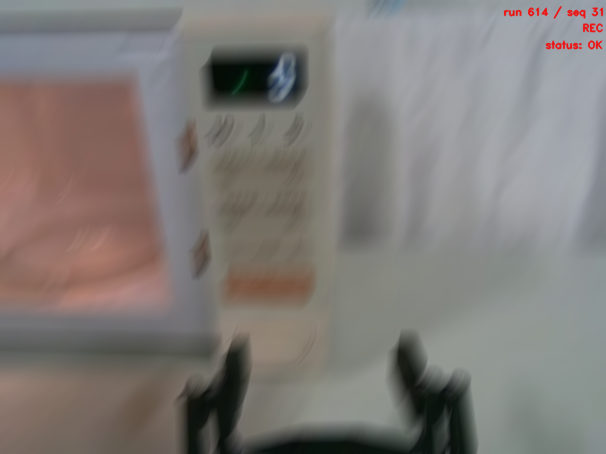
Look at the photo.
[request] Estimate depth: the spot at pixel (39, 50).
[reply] 7.9 in.
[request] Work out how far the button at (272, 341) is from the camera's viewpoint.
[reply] 10.5 in.
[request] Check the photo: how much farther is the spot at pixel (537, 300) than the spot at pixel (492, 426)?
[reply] 5.4 in.
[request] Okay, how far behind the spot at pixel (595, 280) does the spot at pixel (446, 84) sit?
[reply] 3.3 in.
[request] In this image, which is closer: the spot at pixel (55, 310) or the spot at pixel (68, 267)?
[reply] The spot at pixel (55, 310).
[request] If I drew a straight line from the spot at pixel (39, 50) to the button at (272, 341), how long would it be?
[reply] 8.9 in.
